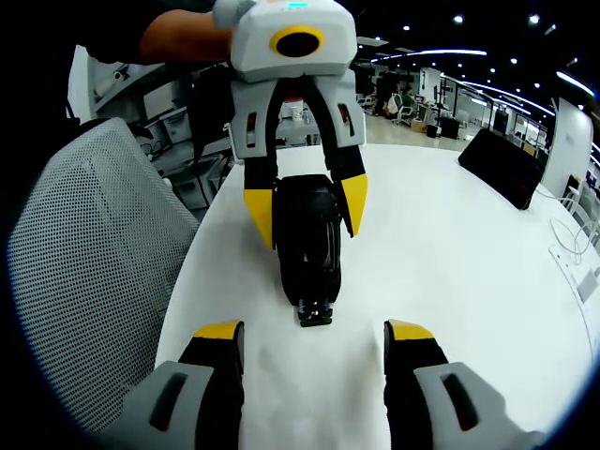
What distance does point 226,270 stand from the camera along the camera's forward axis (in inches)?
7.41

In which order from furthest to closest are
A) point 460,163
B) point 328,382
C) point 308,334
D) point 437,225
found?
1. point 460,163
2. point 437,225
3. point 308,334
4. point 328,382

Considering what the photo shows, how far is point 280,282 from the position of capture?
175mm

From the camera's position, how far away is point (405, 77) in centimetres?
360.2

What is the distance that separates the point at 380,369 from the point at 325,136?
174mm

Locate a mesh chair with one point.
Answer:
(85, 244)

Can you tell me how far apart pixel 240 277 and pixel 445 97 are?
602.8cm

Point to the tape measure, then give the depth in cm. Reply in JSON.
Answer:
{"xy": [308, 242], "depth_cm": 12.2}

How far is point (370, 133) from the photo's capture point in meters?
3.083

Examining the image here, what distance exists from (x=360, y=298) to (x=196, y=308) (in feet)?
0.486

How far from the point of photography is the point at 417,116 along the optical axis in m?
3.538

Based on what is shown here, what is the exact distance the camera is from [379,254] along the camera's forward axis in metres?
0.193

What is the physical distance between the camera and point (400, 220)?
23.0 centimetres

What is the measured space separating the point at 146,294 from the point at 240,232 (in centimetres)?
13.8

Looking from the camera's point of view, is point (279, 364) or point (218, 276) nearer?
point (279, 364)

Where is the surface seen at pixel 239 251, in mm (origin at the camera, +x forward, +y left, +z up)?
(208, 74, -24)

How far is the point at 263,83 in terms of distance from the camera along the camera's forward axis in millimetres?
109

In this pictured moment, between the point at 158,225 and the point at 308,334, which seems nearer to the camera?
the point at 308,334

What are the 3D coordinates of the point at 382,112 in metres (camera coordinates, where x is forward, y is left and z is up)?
(4.139, -1.906, 2.984)
